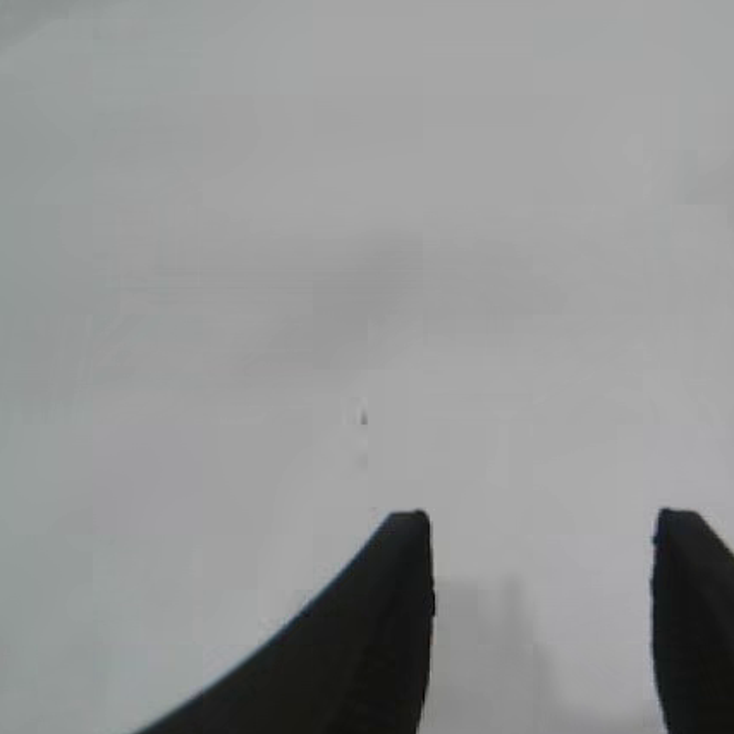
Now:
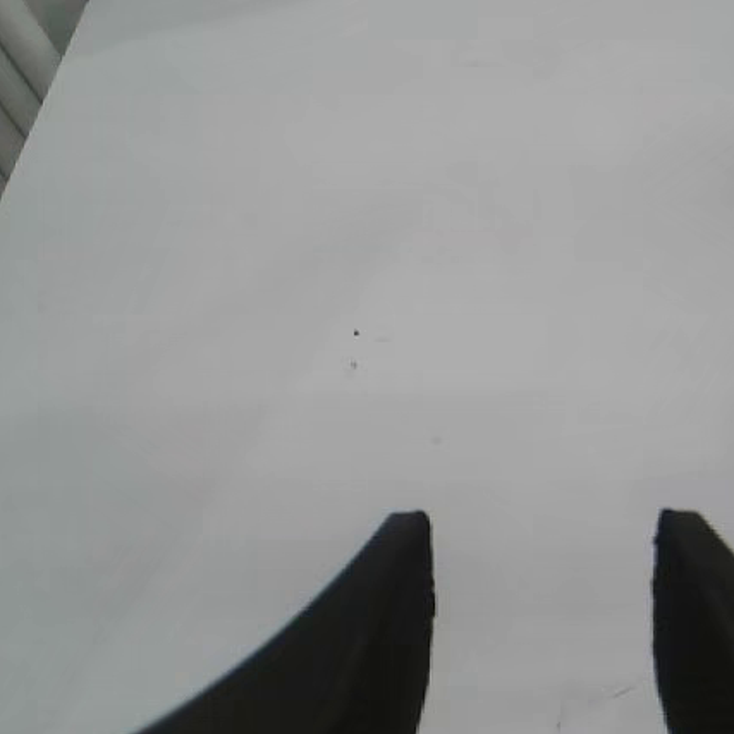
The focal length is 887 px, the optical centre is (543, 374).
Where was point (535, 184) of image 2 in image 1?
[557, 222]
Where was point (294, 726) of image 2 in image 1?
on the gripper
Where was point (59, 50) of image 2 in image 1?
out of view
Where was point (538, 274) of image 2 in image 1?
[565, 350]
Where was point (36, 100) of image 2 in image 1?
out of view
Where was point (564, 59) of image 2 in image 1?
[585, 26]
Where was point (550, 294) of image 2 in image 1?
[579, 378]
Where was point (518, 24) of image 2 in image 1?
out of view
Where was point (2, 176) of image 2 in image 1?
out of view
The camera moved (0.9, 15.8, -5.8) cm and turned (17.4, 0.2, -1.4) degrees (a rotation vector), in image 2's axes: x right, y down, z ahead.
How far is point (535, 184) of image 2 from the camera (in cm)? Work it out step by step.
Match in image 1: (557, 222)
Lens distortion: small
Without the rotation = (557, 222) rotated by (-17.4, -0.2, 1.4) degrees = (554, 494)
Disparity in y = 494 - 184 = 310 px
Pixels from centre = 494 - 374 = 120 px
Depth = (focal length · move down - pixels from centre · move ahead) / disparity = (887 · 15.8 - 120 · (-5.8)) / 310 = (14014.6 - (-696)) / 310 = 14710.6 / 310 = 47.5 cm
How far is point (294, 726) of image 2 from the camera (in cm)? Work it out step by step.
Match in image 1: it moves with the camera, so can't triangulate
Estimated depth ≈ 7.1 cm
